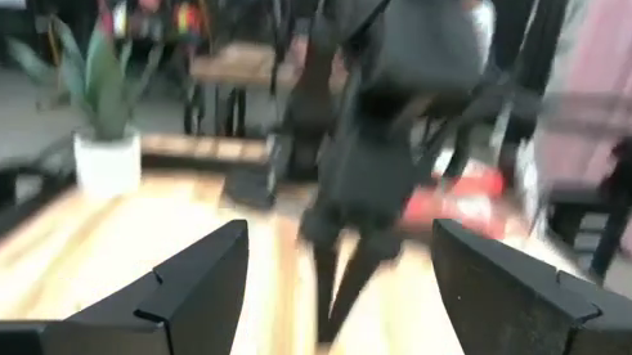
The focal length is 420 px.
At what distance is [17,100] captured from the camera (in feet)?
13.60

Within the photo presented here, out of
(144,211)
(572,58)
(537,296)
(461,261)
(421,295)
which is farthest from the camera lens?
(572,58)

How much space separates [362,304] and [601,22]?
360.7 cm

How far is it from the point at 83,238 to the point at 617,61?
3.58 metres

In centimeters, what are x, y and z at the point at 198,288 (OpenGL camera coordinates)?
(-2.0, -1.9, -7.0)

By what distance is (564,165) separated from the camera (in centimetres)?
341.3

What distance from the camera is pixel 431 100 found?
24.9cm

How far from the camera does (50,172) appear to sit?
617mm

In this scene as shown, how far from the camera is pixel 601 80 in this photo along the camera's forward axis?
314.8 cm

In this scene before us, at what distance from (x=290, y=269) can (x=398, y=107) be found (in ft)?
1.06

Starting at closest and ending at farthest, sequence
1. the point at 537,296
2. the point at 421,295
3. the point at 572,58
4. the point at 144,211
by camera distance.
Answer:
the point at 537,296, the point at 421,295, the point at 144,211, the point at 572,58

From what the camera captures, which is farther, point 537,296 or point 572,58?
point 572,58

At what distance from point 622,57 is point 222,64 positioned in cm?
274.8

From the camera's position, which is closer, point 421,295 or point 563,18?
point 421,295

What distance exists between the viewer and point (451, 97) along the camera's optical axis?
248 millimetres

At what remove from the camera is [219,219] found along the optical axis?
61.9cm

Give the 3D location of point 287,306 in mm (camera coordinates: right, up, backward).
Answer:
(-31, -141, -457)

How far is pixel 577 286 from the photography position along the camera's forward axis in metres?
0.07

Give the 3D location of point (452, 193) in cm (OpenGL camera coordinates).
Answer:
(20.4, -2.4, -63.3)

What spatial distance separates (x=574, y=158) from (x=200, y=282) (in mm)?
3893

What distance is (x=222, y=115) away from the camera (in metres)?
2.28

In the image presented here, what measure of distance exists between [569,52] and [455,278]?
415.5cm

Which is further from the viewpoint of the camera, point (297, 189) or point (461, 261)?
point (297, 189)
